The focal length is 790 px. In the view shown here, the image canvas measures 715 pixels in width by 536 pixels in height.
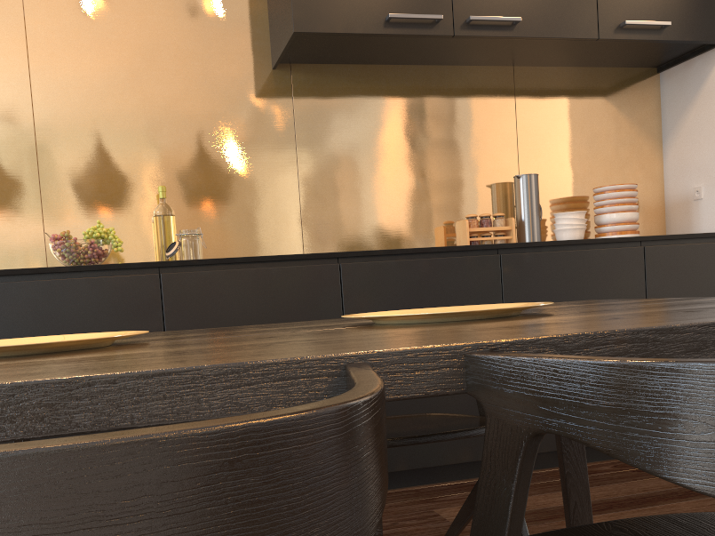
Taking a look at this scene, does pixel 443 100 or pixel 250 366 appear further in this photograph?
pixel 443 100

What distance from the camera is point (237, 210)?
344 centimetres

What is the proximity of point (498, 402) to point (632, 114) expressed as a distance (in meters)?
3.65

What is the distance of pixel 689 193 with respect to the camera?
3856mm

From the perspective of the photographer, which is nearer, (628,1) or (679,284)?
(679,284)

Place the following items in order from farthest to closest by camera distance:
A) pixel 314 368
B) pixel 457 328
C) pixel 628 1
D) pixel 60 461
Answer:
pixel 628 1 > pixel 457 328 > pixel 314 368 > pixel 60 461

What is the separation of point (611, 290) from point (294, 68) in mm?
1649

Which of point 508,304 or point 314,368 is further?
point 508,304

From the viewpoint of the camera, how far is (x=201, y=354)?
81cm

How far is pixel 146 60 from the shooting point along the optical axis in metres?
3.37

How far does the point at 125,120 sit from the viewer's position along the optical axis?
333 centimetres

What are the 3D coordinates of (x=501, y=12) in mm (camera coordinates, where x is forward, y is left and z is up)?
(3299, -579, 1021)

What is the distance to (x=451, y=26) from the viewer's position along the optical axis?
3237 millimetres

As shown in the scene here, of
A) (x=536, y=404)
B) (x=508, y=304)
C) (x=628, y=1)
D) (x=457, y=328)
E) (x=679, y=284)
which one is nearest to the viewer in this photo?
(x=536, y=404)

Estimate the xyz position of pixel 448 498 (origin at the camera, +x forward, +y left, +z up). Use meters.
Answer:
(2.69, -0.32, -0.80)

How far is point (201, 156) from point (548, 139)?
165cm

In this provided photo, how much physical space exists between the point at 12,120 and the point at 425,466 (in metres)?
2.13

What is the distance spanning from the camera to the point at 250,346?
2.94 feet

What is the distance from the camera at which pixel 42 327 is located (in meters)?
2.54

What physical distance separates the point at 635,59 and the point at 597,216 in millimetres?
794

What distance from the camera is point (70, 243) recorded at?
2708mm

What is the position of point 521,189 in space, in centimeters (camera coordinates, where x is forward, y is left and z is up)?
(364, -75, 35)

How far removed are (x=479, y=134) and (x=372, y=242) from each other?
28.8 inches
